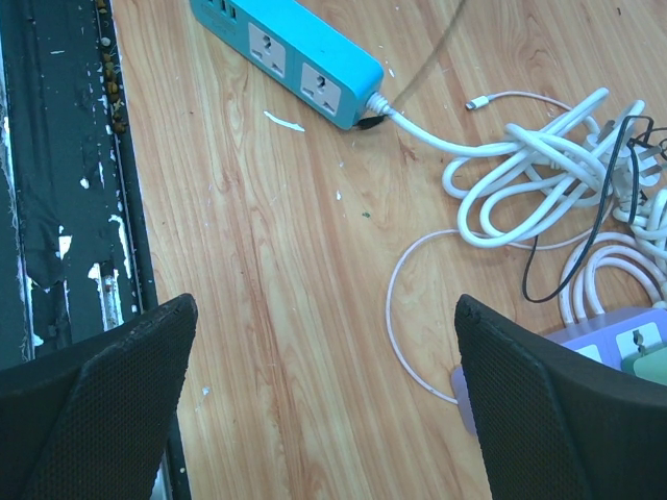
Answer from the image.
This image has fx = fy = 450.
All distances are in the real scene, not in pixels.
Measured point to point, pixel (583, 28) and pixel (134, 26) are 41.6 centimetres apart.
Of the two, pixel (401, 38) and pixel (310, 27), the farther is pixel (401, 38).
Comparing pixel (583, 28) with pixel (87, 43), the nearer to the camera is pixel (87, 43).
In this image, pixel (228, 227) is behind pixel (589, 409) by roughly 24.7 centimetres.
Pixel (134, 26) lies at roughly 34.2 centimetres from the camera.
